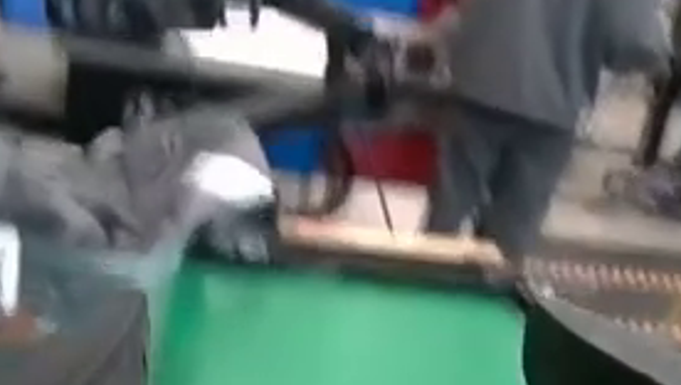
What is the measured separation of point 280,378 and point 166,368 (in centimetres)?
9.9

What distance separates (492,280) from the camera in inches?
42.29

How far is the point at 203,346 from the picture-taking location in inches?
28.49

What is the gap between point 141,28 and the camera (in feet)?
2.121

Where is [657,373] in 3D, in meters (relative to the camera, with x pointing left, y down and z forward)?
(-0.031, 0.018, 0.084)

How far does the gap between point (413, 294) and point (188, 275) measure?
289 millimetres

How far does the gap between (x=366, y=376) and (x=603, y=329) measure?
2.177 ft

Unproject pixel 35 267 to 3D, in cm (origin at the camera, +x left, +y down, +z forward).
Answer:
(17.2, 4.2, 43.6)

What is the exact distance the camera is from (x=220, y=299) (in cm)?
85.0

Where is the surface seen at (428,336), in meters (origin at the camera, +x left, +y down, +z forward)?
(-0.091, 0.155, 0.880)

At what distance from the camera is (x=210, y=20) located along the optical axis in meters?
0.663

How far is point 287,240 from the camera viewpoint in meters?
1.014

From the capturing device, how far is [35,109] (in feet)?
3.277

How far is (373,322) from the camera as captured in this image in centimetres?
88.6

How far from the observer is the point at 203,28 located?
2.171 ft
